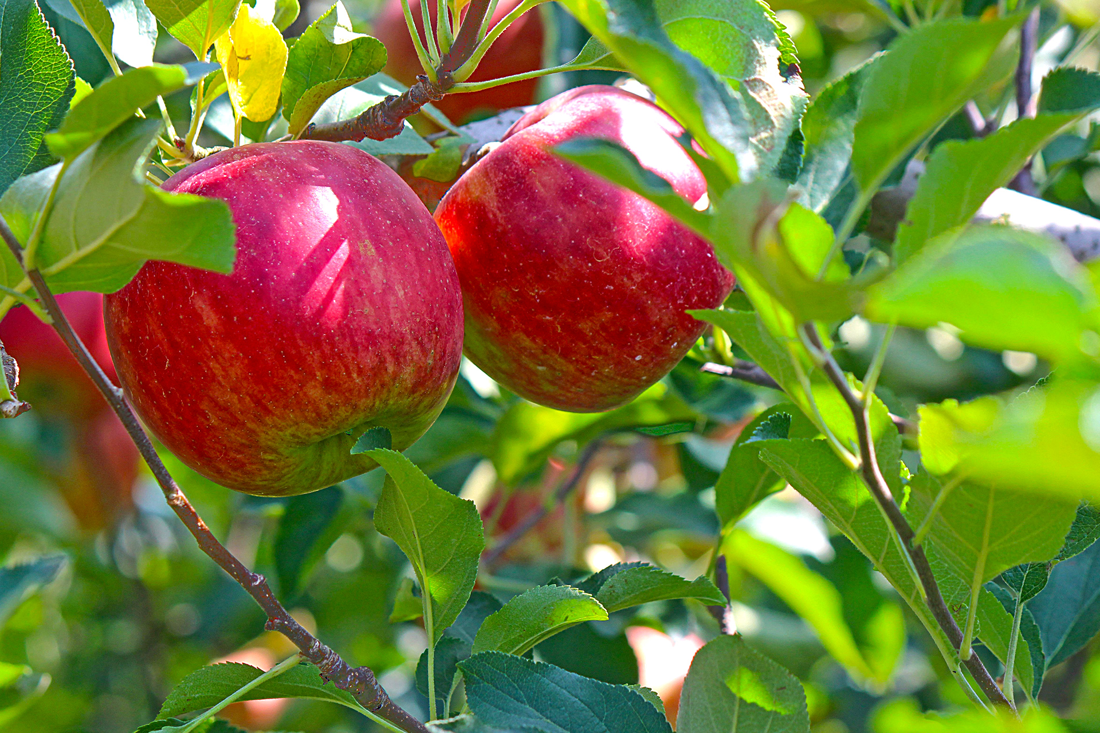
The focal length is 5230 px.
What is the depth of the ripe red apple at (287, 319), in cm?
108.8
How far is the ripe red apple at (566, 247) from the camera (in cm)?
112.0
